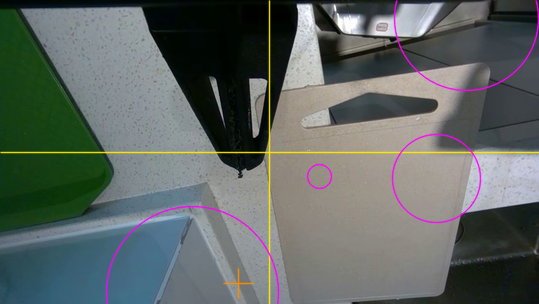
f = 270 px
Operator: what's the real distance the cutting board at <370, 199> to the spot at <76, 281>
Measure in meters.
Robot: around 0.352 meters
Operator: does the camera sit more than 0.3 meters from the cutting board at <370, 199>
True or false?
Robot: true
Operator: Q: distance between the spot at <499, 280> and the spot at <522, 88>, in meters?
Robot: around 0.465 meters
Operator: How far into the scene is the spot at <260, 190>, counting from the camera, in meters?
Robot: around 0.353 meters
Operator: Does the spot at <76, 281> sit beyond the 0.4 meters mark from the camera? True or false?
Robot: false
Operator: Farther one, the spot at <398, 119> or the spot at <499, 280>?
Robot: the spot at <499, 280>
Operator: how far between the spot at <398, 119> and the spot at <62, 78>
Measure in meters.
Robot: around 0.376 meters
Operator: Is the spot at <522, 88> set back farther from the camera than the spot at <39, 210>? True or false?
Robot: true
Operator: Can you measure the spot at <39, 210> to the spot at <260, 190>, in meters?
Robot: around 0.291 meters
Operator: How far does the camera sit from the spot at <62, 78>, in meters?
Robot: around 0.293 meters
